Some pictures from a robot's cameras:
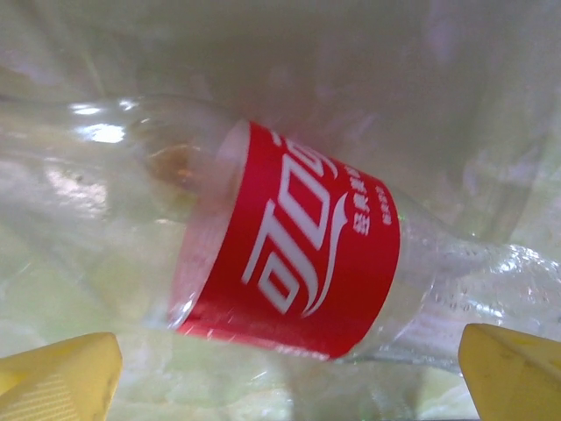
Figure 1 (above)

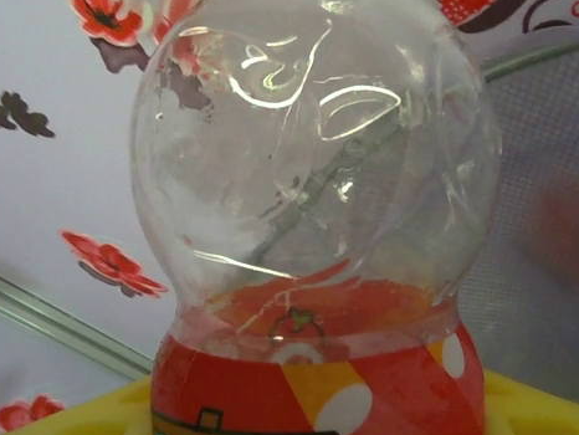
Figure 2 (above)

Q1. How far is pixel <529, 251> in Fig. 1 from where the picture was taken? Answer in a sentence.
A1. The camera is 18.0 cm from pixel <529, 251> in Fig. 1.

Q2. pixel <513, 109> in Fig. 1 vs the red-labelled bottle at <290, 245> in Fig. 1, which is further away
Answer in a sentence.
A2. Pixel <513, 109> in Fig. 1 is the more distant one.

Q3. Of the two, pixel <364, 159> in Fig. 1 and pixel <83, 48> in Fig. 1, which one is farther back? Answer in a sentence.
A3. Pixel <364, 159> in Fig. 1, it's more distant.

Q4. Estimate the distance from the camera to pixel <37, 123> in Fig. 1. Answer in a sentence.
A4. The depth is 10.7 cm.

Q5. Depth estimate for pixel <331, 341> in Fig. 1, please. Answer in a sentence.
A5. I'd estimate 8.7 cm.

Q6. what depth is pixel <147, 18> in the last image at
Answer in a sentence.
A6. Pixel <147, 18> in the last image sits about 25.8 cm away.

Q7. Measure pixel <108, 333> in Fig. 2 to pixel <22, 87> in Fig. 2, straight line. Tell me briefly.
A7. Around 41.9 cm.

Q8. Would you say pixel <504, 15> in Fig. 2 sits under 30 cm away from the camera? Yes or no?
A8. yes

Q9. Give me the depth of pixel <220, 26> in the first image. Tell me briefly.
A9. Roughly 10.6 cm.

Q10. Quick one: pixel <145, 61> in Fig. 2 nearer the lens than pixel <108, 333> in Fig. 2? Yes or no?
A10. yes

